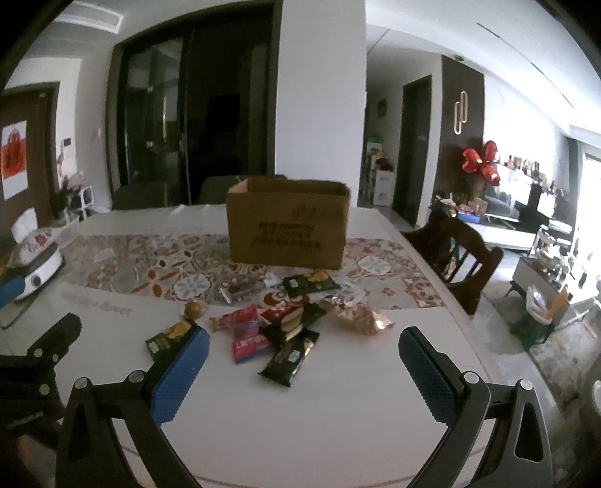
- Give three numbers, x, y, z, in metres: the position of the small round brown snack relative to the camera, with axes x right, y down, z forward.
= (-0.171, 0.078, 0.320)
